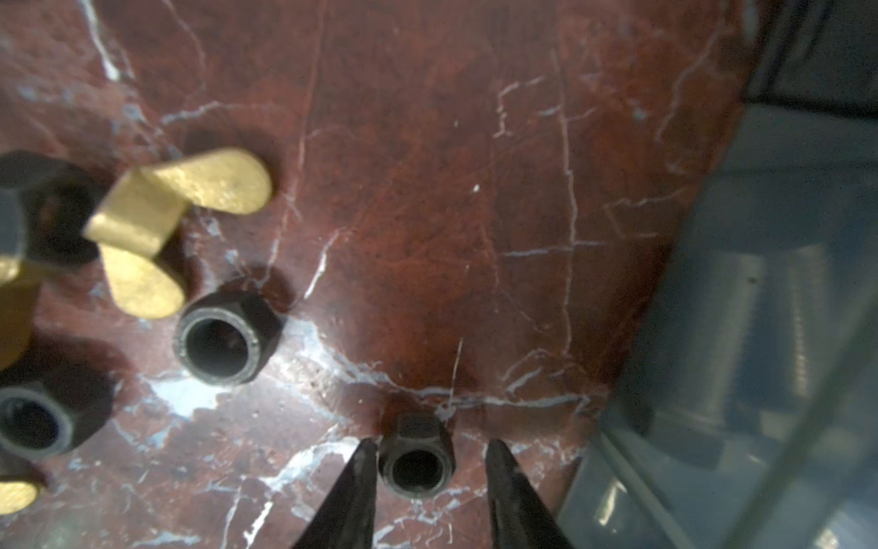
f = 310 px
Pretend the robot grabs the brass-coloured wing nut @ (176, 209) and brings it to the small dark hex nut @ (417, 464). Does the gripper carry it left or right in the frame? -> Right
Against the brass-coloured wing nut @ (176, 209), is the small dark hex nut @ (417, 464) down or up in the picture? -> Down
